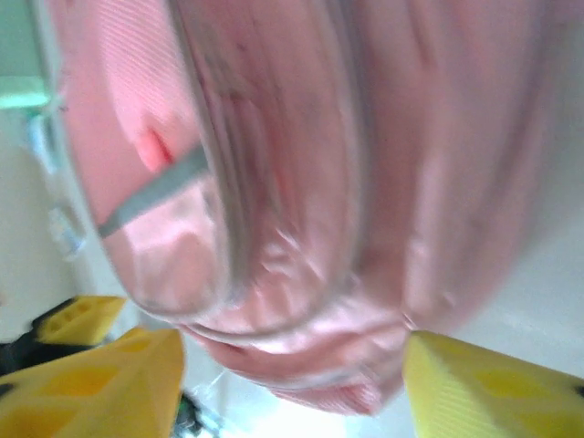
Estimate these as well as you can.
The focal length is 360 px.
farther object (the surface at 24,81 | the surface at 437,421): surface at 24,81
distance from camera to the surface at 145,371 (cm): 7.1
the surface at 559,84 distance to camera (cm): 15.2
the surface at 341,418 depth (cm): 31.3
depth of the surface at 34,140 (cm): 56.6
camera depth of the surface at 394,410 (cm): 27.0
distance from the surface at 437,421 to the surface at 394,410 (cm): 22.7
